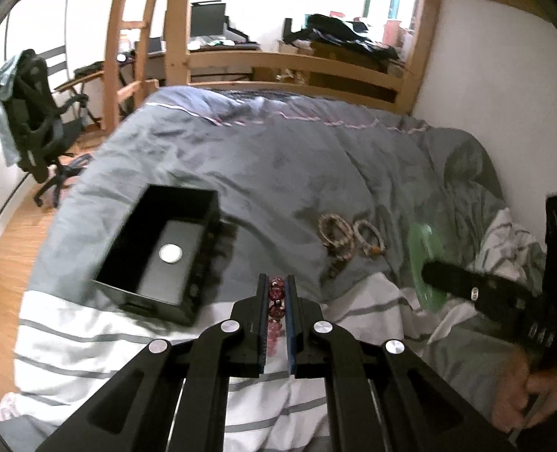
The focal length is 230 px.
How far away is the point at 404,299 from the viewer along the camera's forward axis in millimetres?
248

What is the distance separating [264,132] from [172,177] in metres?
0.253

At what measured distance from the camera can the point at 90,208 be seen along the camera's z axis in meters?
0.288

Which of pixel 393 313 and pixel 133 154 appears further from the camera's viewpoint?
pixel 133 154

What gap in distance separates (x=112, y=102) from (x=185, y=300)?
722mm

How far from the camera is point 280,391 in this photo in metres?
0.201

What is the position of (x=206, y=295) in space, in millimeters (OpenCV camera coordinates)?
(-88, 86, 266)

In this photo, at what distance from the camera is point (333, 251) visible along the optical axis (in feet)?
1.135

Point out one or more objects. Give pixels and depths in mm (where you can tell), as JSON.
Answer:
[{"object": "pale round disc", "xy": [170, 253], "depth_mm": 304}, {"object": "grey duvet", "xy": [279, 167], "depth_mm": 450}, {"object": "red bead bracelet", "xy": [276, 301]}, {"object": "striped sheet", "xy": [93, 339], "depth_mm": 184}]

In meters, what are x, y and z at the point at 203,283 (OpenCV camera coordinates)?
(-0.094, 0.072, 0.273)

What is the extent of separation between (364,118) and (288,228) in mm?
560

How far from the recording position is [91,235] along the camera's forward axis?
10.36 inches

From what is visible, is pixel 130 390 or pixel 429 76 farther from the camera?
pixel 429 76

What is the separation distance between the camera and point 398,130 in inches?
26.41

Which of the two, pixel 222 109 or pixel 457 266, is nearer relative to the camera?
pixel 457 266

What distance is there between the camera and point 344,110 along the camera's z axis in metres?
0.691

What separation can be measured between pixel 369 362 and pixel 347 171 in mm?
457

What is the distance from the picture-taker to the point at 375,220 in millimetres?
389
